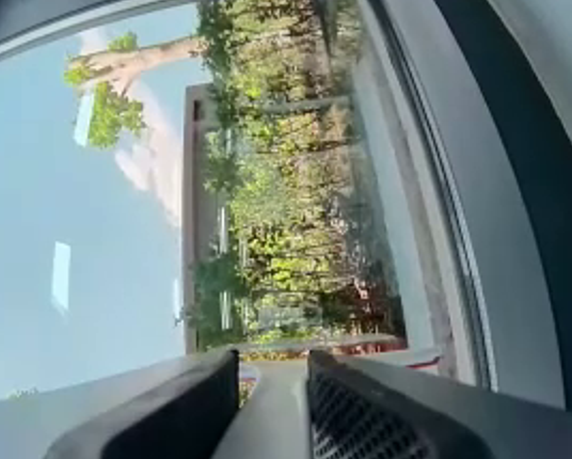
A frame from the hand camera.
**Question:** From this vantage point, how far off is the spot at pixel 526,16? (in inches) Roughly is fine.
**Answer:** About 6 in.

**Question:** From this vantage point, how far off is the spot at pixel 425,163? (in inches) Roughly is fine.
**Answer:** About 10 in.

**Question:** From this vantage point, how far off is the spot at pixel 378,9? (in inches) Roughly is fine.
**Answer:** About 11 in.

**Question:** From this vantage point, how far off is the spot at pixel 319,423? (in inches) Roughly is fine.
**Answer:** About 4 in.

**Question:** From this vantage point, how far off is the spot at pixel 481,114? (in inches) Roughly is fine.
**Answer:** About 7 in.

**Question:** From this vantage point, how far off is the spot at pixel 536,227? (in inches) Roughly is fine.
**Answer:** About 6 in.

